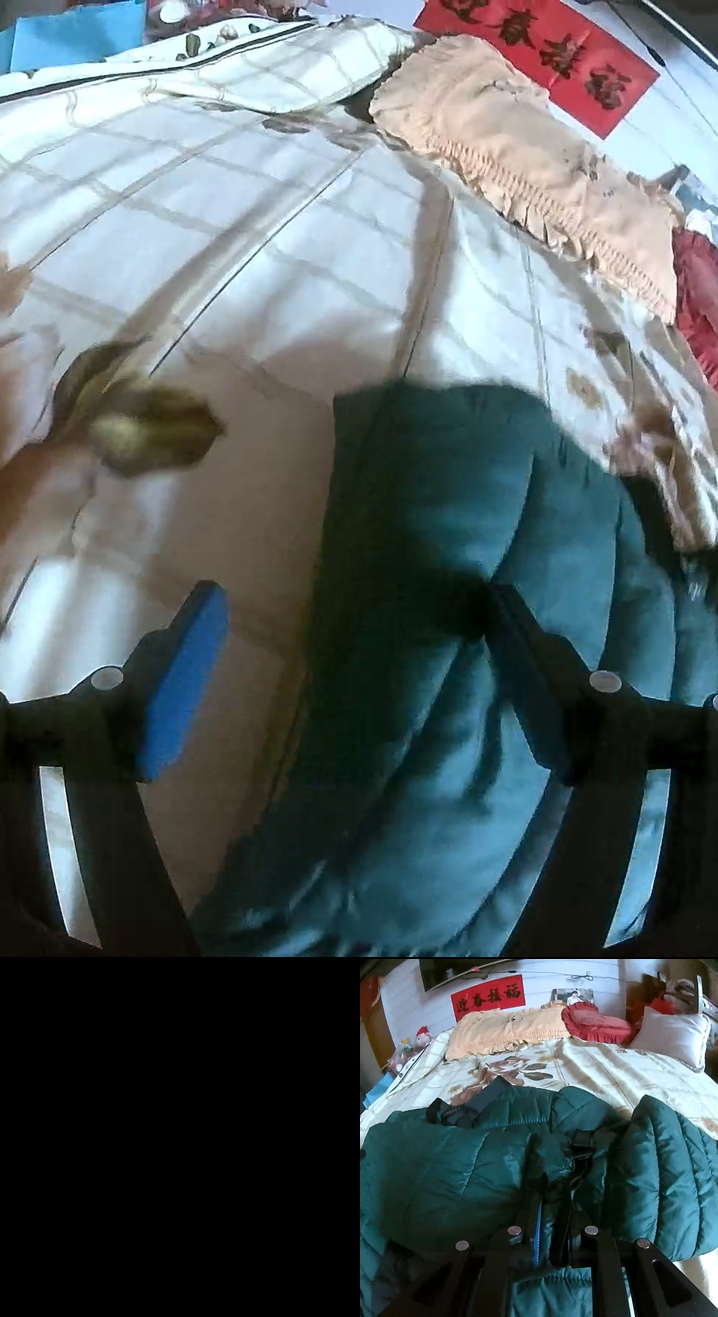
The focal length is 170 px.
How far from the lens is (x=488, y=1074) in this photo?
1.167ft

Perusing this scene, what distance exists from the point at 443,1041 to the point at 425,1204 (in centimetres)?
102.0

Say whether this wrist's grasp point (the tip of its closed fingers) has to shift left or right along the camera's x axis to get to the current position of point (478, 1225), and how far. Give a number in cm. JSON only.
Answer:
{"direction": "left", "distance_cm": 5.4}

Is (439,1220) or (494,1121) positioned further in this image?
(494,1121)

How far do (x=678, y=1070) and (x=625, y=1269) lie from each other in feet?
1.757

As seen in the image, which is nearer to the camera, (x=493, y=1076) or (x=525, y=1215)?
(x=525, y=1215)

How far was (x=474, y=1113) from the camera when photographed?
0.227 meters

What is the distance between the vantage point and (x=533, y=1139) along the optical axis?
155mm

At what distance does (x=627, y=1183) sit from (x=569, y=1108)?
0.111 meters

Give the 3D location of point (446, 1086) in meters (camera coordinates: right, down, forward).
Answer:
(-0.255, -0.149, 0.408)

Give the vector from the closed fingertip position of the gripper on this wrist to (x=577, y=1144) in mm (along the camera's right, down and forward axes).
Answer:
(24, -44, 14)

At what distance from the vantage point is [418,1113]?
273 millimetres

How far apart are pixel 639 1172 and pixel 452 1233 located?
147 mm

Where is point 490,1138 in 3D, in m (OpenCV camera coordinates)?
(-0.048, 0.000, 0.163)

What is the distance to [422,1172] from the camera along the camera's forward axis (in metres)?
0.137

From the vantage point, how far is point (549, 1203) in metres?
0.102

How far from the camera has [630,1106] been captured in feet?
0.789

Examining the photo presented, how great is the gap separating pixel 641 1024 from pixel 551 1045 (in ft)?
1.665

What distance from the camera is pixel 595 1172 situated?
0.402 feet

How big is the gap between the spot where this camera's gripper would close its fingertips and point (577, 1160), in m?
0.039

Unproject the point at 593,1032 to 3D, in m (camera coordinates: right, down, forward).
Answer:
(0.238, -0.490, 0.636)

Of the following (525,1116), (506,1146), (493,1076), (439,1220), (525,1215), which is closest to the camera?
(525,1215)

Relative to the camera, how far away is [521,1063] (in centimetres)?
41.5

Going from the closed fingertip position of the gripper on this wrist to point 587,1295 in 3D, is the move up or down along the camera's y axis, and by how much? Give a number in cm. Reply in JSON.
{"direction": "down", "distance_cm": 5.8}

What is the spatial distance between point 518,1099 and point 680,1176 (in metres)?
0.204

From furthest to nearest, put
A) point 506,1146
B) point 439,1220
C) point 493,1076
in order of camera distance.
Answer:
point 493,1076
point 506,1146
point 439,1220

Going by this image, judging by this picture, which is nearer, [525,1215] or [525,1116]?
[525,1215]
